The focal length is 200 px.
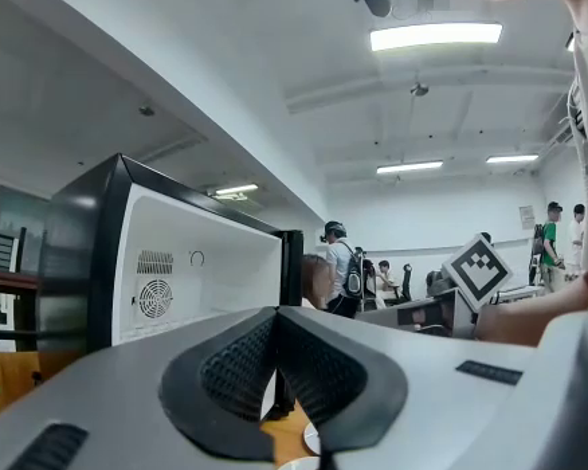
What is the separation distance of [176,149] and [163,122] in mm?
767

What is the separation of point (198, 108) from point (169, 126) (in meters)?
1.863

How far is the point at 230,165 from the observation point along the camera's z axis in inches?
153.61

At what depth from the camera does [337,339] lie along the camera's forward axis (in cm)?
7.8

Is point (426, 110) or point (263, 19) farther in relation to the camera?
point (426, 110)

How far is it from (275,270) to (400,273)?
4840 millimetres

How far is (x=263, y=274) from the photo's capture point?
0.492 meters

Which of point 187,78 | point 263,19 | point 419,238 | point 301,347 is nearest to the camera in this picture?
point 301,347

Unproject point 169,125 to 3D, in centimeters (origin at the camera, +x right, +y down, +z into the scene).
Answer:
(-181.5, -158.1, 238.3)

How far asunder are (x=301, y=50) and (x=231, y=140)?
159.9 cm

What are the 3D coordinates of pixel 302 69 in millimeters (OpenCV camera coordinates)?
(157, -2166, 2153)

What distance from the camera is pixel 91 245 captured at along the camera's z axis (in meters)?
0.120

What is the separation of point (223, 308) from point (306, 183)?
3194mm

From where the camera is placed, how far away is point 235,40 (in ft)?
4.790

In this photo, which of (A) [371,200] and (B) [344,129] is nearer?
(B) [344,129]

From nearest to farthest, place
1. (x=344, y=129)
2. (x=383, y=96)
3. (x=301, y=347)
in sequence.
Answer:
(x=301, y=347) → (x=383, y=96) → (x=344, y=129)

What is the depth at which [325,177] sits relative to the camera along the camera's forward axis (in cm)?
482.9

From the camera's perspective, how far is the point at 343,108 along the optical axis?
2747mm

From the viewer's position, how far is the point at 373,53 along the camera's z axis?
1843mm

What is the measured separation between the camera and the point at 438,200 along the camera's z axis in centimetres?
434.5

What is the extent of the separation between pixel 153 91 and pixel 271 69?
6.120ft

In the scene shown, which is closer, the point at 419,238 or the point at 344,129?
the point at 344,129

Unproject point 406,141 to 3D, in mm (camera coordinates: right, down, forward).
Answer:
(2203, -1739, 3434)
